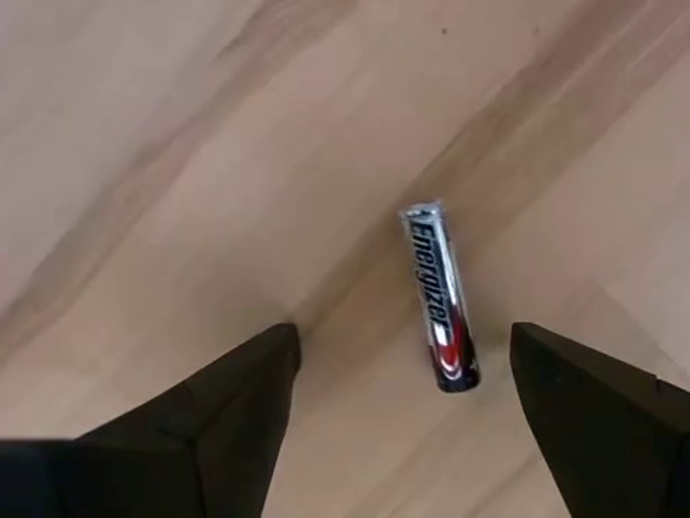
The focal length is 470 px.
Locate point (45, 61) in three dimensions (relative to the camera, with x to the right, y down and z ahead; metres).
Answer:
(-0.049, -0.032, 0.077)

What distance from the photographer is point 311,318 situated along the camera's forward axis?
8.9cm

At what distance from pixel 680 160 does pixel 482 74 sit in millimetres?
41

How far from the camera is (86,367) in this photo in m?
0.090

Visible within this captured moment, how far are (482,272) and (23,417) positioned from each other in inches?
3.68

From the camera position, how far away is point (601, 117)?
0.266 feet

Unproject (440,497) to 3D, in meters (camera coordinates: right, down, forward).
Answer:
(0.021, 0.051, 0.099)

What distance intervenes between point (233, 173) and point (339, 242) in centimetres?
2.2

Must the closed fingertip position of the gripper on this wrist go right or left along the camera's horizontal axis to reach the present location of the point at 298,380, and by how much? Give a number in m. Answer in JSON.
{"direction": "left", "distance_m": 0.022}

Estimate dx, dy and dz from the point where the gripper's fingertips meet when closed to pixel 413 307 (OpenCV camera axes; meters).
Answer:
(0.000, -0.011, -0.020)

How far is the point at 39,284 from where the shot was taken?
0.281ft

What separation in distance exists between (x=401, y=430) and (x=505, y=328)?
0.030 m

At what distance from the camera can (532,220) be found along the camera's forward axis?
0.085 m

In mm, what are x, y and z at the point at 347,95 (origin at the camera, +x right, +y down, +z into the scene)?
(0, -28, 79)

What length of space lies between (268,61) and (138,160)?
2.8 centimetres

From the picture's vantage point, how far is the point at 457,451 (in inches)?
3.79

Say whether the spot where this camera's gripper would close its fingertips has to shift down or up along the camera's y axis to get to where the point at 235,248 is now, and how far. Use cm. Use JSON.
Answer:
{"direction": "up", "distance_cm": 2.2}

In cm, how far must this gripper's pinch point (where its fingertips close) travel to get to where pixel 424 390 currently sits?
1.8

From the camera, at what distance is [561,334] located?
0.091m

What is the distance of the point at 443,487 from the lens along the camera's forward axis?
0.098 metres

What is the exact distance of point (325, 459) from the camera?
0.096m
